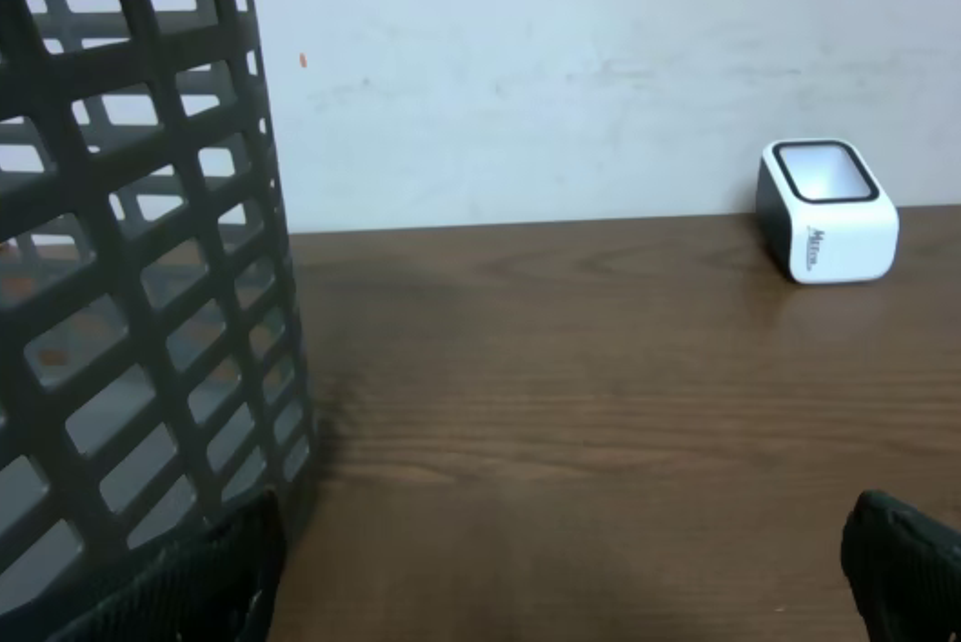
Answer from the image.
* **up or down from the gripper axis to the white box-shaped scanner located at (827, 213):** down
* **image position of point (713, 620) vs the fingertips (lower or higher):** lower
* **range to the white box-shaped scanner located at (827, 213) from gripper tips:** 42.6 centimeters
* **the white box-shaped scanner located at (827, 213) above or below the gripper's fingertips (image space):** above
